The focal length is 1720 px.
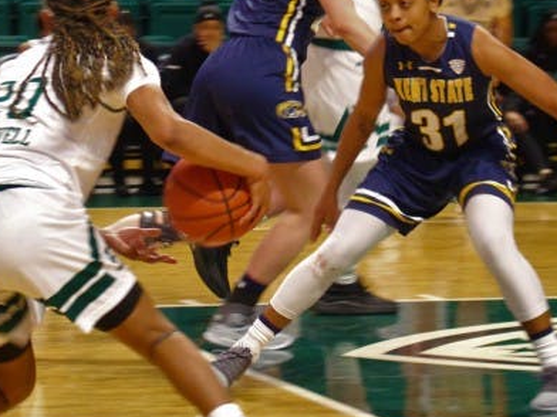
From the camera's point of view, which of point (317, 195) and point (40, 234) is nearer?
point (40, 234)

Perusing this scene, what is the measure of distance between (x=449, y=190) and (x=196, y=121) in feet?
3.72

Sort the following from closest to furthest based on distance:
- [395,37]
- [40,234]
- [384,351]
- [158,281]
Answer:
[40,234] → [395,37] → [384,351] → [158,281]

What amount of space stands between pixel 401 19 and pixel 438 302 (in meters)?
2.58

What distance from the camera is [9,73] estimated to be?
4558mm

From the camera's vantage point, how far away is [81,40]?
14.6ft

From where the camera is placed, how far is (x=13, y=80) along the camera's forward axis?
14.9 ft

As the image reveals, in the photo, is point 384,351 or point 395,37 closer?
point 395,37

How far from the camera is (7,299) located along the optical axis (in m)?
4.45

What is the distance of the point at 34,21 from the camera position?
43.1 ft

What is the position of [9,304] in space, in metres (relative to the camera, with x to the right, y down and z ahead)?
(-0.69, 0.25, 4.47)

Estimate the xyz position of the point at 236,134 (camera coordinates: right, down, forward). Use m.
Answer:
(-0.15, -0.27, 6.29)

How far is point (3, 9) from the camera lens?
12976 mm

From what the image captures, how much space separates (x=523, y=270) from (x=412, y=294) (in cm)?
249

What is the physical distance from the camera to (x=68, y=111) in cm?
442

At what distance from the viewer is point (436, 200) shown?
18.6 ft

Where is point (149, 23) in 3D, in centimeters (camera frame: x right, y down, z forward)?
(-100, -144, 1338)

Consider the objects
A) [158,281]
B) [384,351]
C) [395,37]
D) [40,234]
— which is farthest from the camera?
[158,281]

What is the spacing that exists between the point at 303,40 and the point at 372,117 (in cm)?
95

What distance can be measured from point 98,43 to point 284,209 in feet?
6.66

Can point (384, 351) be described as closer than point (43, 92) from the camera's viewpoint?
No

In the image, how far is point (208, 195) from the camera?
5.03m

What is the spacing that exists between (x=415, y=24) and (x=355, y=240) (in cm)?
72
